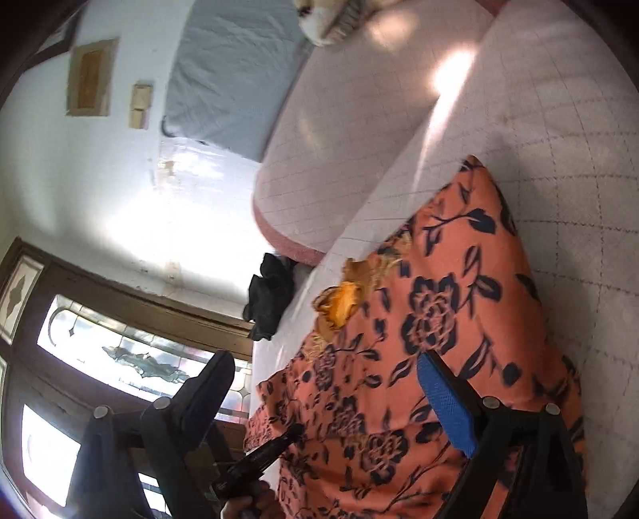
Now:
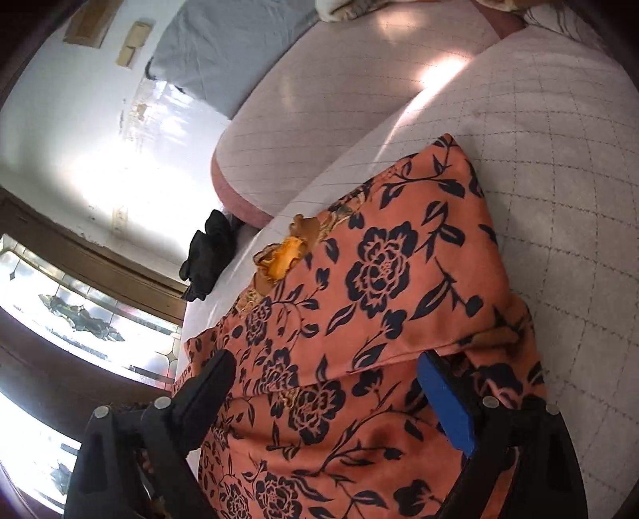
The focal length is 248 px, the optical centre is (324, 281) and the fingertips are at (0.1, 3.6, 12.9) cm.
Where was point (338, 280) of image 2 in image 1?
[394, 332]
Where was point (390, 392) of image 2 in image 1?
[447, 443]
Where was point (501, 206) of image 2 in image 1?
[547, 238]
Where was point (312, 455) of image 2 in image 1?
[379, 498]
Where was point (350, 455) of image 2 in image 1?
[412, 498]
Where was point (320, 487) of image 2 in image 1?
out of view
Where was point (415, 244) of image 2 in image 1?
[459, 299]
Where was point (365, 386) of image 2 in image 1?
[426, 435]
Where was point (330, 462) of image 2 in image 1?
[394, 504]
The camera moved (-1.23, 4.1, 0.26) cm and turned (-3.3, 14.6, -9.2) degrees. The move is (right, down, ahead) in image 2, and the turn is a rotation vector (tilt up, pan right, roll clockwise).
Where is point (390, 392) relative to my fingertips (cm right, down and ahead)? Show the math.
Match in image 1: (447, 443)
Lens distortion: too large to triangulate
Depth ~ 14.9 cm
Right of the camera ~ 4.4 cm
Down from the camera ~ 7.4 cm
From the fingertips = (right, down, depth) - fingertips = (4.4, 7.4, 14.9) - (0.1, 3.6, 12.9) = (4.3, 3.8, 2.0) cm
Would the fingertips close on that exact spot? no
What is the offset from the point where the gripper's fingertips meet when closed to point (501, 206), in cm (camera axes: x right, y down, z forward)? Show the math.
Match in image 1: (547, 238)
Lens distortion: too large to triangulate
Depth ~ 14.1 cm
Right of the camera ~ 12.9 cm
Down from the camera ~ -5.5 cm
From the fingertips = (right, down, depth) - fingertips = (12.9, -5.5, 14.1) - (0.1, 3.6, 12.9) = (12.8, -9.1, 1.2) cm
Would the fingertips close on that exact spot? no
